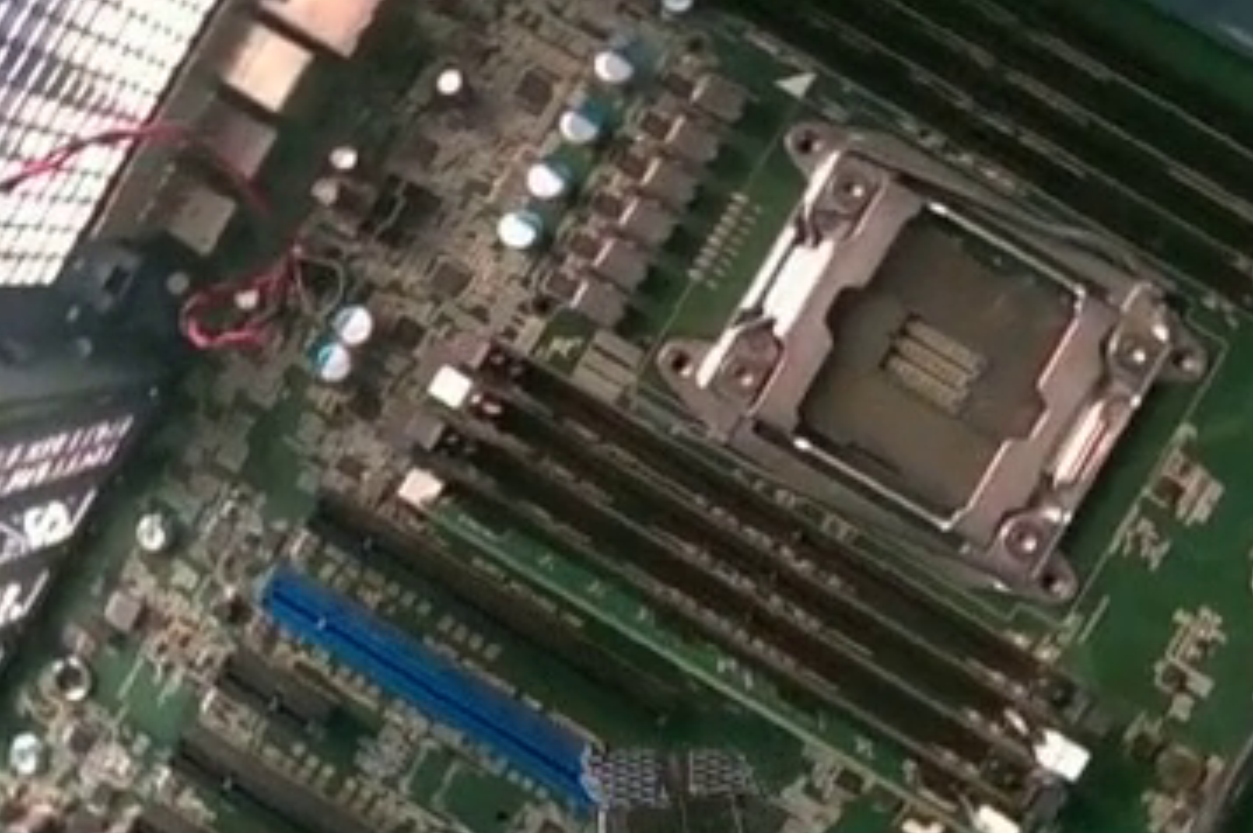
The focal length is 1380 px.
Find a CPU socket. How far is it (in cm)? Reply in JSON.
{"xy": [939, 355], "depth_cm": 30.3}
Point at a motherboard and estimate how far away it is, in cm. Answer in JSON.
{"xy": [799, 355], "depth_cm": 29.8}
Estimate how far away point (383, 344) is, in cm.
31.2
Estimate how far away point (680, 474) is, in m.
0.30
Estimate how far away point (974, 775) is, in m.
0.30
